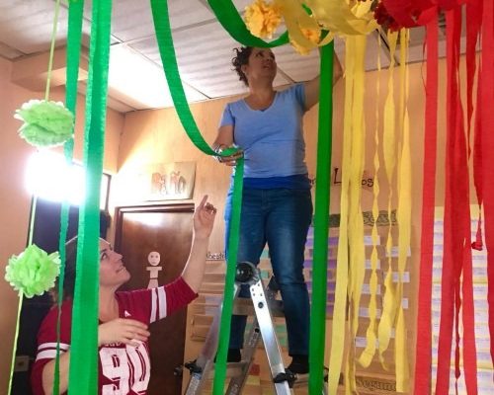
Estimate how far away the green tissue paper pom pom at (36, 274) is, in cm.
75.0
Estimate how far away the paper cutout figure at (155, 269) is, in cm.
321.5
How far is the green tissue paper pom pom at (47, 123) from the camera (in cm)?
73.9
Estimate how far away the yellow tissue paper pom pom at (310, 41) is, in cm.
100.6
